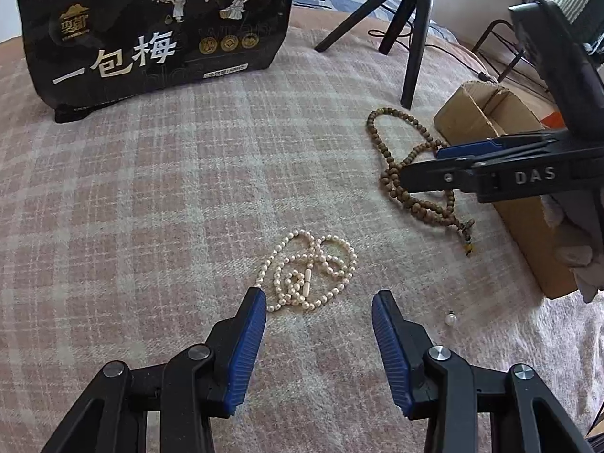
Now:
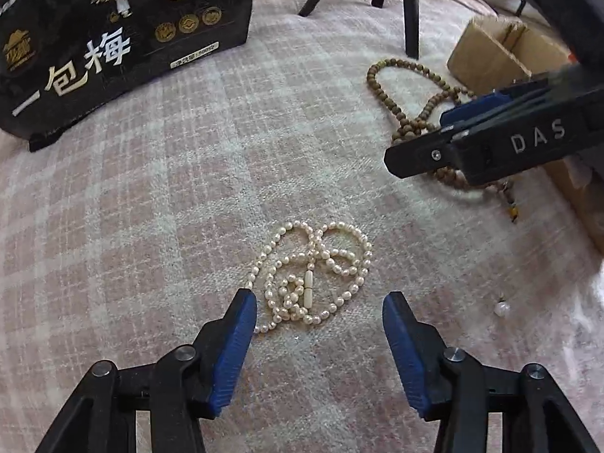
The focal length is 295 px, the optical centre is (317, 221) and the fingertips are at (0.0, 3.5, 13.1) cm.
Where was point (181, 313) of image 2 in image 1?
[203, 289]
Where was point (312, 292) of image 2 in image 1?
[310, 285]
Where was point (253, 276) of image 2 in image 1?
[265, 267]
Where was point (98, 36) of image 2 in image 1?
[149, 33]
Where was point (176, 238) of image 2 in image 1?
[203, 228]
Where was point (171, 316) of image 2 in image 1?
[195, 291]
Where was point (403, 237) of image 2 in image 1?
[380, 253]
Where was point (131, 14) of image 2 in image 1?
[183, 21]
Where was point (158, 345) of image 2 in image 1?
[181, 314]
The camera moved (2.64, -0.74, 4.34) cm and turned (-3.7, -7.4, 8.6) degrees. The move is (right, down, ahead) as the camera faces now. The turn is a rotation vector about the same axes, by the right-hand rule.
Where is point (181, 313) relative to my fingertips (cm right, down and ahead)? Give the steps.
Same point in image 1: (203, 289)
Lens distortion: too large to triangulate
Depth by eye: about 12.7 cm
Right of the camera: about -6.6 cm
Down from the camera: about 4.5 cm
Offset = (right, down, depth) - fingertips = (-6.6, 4.5, 12.7) - (0.0, 3.5, 13.1) = (-6.6, 1.0, -0.4) cm
Between the fingers? no
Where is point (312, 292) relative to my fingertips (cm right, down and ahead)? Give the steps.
Same point in image 1: (310, 285)
Lens distortion: small
With the camera's turn undone = (310, 285) rotated by (3.7, 7.4, -8.6) degrees = (356, 263)
Parallax in x = 356 - 312 = 44 px
Pixels from centre = 356 - 317 = 39 px
Depth = (focal length * move right - pixels from centre * move ahead) / parallax = (295 * 2.64 - 39 * 4.34) / 44 = (778.8 - 169.26) / 44 = 609.54 / 44 = 13.9 cm
Right of the camera = (x - centre x) * depth / focal length = (312 - 317) * 13.9 / 295 = -0.2 cm
Down from the camera = (y - centre y) * depth / focal length = (292 - 221) * 13.9 / 295 = 3.3 cm
Offset = (right, down, depth) - fingertips = (-0.2, 3.3, 13.9) - (0.0, 3.5, 13.1) = (-0.2, -0.2, 0.8) cm
Between the fingers? maybe
